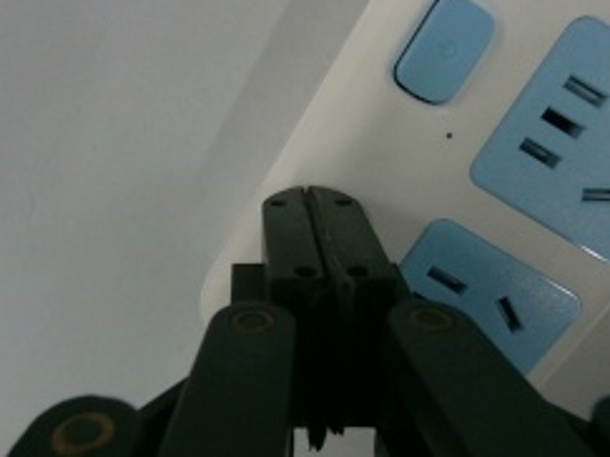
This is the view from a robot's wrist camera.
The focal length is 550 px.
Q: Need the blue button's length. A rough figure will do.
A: 18 millimeters.
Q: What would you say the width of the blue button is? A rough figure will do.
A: 12 millimeters.
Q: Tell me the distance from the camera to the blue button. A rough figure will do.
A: 96 millimeters.
